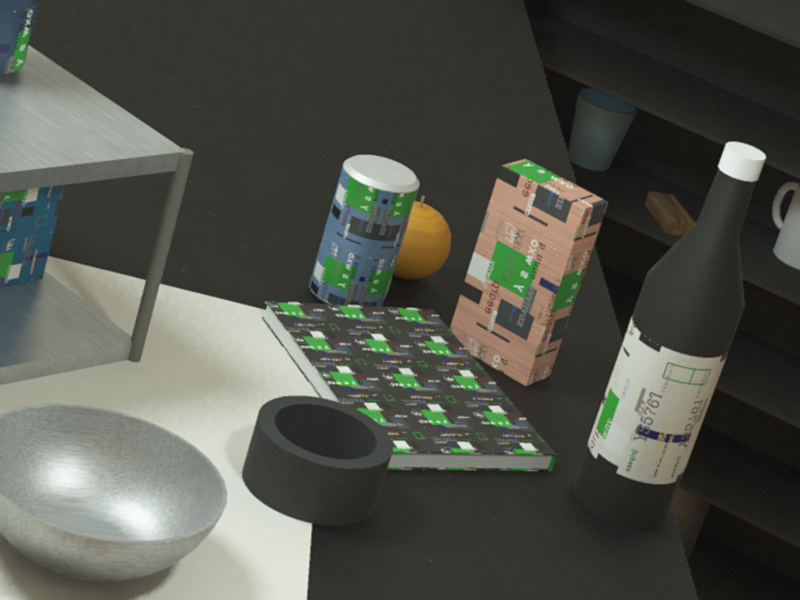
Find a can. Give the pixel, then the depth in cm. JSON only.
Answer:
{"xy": [364, 232], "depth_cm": 198.6}

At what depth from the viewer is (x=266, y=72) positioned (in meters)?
2.50

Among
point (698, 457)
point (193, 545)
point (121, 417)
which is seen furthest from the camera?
point (698, 457)

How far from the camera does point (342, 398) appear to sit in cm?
184.1

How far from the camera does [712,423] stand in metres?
3.33

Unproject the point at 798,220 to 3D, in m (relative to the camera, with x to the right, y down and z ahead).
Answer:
(0.516, -0.103, 3.090)

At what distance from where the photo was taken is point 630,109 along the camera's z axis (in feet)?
10.62

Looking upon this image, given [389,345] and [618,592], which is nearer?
[618,592]

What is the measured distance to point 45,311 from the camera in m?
1.84

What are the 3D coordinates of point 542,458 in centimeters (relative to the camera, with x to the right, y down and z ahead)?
(11.1, 12.3, 185.4)

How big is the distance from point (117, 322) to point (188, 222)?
0.23 metres

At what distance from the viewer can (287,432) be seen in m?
1.75

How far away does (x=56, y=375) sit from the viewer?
5.848 ft

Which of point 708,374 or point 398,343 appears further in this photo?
point 398,343

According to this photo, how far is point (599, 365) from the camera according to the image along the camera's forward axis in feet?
6.77

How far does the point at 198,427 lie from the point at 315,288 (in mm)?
286

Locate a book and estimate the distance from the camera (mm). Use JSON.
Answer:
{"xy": [409, 385], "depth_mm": 1892}

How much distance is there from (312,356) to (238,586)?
0.34 m

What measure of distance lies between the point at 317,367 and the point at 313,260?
0.24 metres
